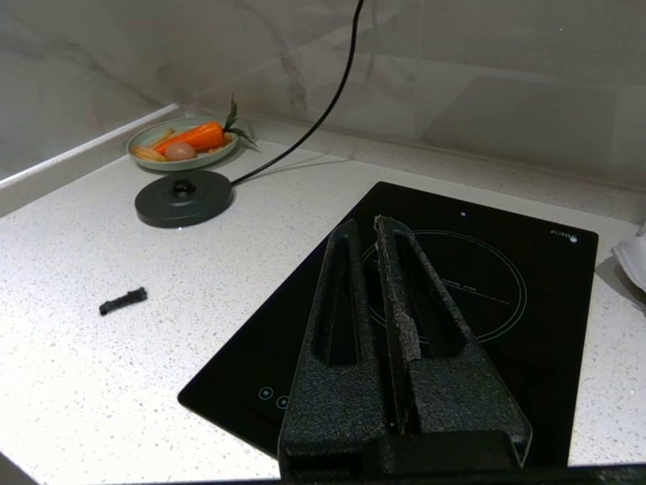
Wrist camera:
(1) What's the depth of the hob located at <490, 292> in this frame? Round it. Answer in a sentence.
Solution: From where the picture was taken, the hob located at <490, 292> is about 45 centimeters away.
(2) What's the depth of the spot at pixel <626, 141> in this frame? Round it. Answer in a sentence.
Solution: From where the picture was taken, the spot at pixel <626, 141> is about 51 centimeters away.
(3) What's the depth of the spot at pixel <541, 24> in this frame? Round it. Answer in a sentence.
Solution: From where the picture was taken, the spot at pixel <541, 24> is about 49 centimeters away.
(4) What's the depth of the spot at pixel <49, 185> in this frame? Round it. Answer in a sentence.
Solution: From where the picture was taken, the spot at pixel <49, 185> is about 67 centimeters away.
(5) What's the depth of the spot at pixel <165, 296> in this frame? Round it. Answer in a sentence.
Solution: From where the picture was taken, the spot at pixel <165, 296> is about 48 centimeters away.
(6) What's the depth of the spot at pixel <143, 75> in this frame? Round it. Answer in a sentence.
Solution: From where the picture was taken, the spot at pixel <143, 75> is about 77 centimeters away.
